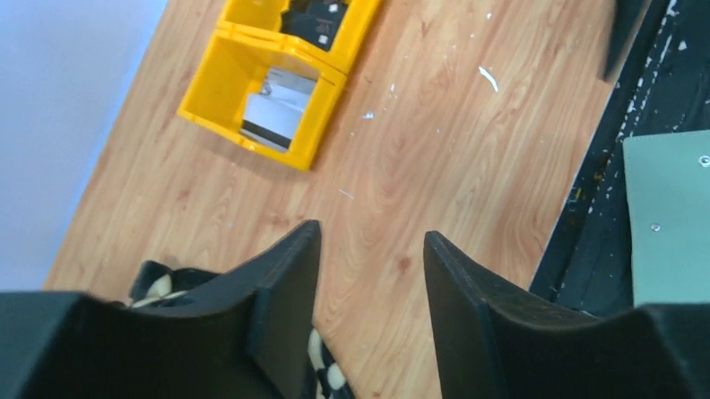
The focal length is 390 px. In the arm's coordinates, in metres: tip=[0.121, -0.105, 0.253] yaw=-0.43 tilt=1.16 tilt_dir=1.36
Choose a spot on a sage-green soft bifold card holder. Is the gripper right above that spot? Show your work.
Sage-green soft bifold card holder: at (682, 166)
Where the gripper would land: (486, 263)
Offset right in the picture ≈ 0.157 m
Offset up in the picture ≈ 0.074 m
Picture right, in the arm's axes = (cos(yaw), sin(yaw)) = (cos(-0.43), sin(-0.43)) = (0.909, -0.417)
Picture up, in the arm's axes = (-sin(yaw), cos(yaw)) = (0.417, 0.909)
Move = offset right × picture right + offset up × picture up = 0.157 × (0.909, -0.417) + 0.074 × (0.417, 0.909) = (0.174, 0.002) m
Goal = tip + move = (0.121, -0.105) + (0.174, 0.002) = (0.295, -0.103) m
Length of the move = √(0.174² + 0.002²) = 0.174 m
Lined up (within 0.02 m)? 0.174 ≥ 0.02, so no
